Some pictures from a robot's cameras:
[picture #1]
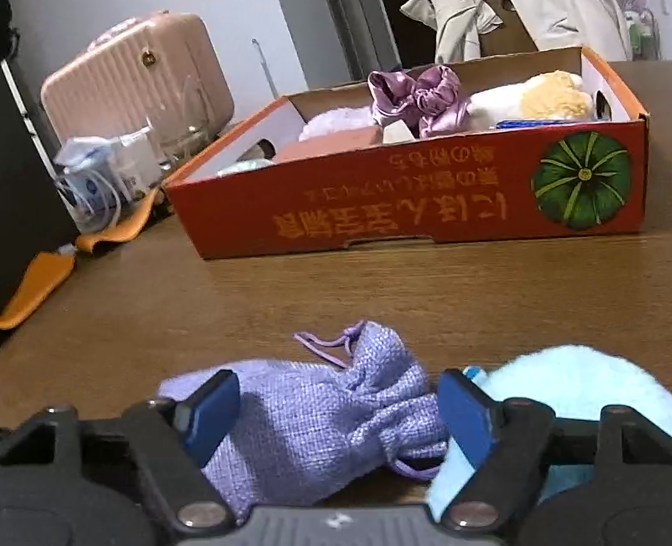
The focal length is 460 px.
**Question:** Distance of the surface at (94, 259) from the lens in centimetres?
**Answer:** 46.4

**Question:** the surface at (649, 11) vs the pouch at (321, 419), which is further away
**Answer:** surface at (649, 11)

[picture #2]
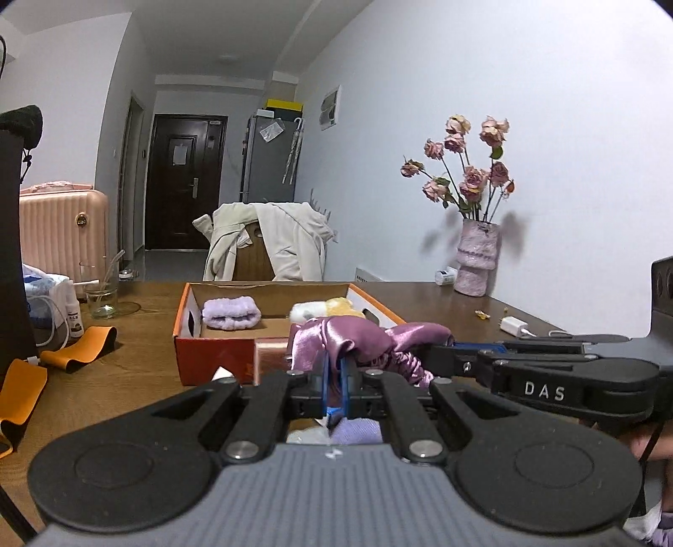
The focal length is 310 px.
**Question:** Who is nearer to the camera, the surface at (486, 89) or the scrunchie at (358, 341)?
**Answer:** scrunchie at (358, 341)

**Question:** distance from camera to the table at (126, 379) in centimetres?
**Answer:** 33.4

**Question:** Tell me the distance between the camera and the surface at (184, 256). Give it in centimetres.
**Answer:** 410.7

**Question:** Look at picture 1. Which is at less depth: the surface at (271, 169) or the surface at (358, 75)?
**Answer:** surface at (271, 169)

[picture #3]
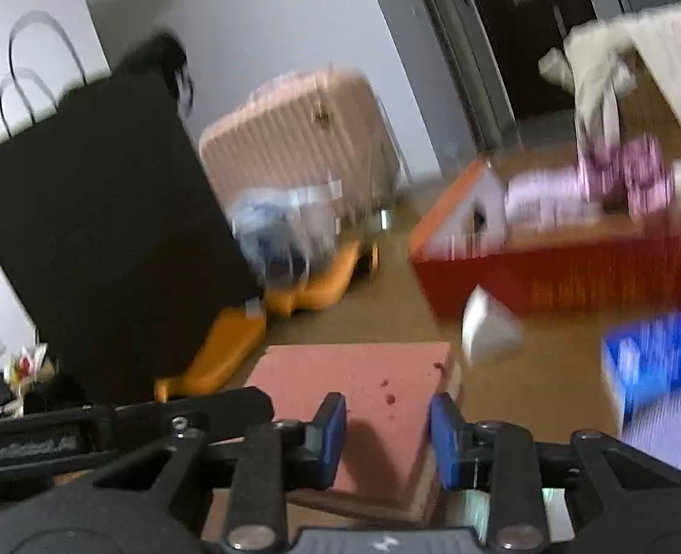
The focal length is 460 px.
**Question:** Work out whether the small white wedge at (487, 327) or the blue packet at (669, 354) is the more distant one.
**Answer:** small white wedge

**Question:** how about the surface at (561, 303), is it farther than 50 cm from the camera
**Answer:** No.

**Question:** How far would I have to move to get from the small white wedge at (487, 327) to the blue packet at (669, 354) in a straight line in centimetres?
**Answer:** 12.8

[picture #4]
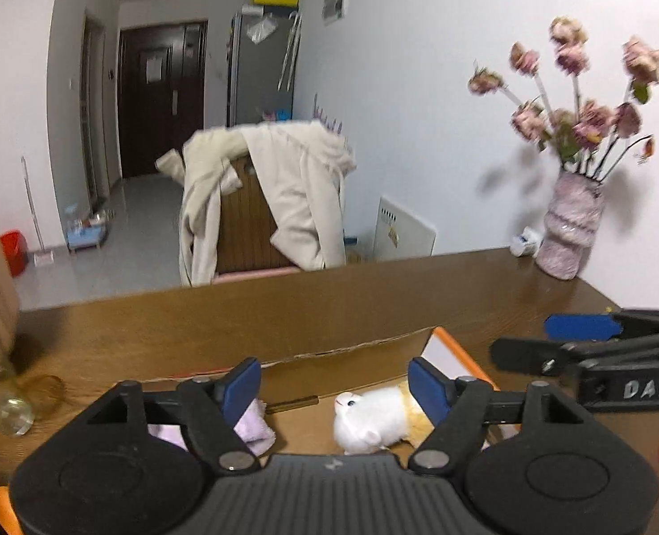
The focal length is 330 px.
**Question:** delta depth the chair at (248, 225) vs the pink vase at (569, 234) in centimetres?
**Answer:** 43.5

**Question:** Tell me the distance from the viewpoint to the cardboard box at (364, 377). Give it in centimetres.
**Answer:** 34.1

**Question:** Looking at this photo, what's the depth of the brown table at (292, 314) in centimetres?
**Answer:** 46.3

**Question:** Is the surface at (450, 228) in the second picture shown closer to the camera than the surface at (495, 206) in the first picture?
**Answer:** No.

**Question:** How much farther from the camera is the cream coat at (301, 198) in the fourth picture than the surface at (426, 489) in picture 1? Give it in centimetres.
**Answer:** 85.7

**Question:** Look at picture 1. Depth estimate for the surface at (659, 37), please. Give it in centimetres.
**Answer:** 139.5

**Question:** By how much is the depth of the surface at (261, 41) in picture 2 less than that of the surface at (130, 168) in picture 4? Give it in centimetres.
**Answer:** 113.0

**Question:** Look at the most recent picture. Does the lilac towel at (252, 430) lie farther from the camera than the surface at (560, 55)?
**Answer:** No.

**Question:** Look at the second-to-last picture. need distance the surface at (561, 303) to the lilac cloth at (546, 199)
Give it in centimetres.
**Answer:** 17.3

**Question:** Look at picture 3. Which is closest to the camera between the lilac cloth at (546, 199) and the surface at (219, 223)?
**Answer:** lilac cloth at (546, 199)

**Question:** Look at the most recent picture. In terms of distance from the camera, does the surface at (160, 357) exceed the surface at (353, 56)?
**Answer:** No.

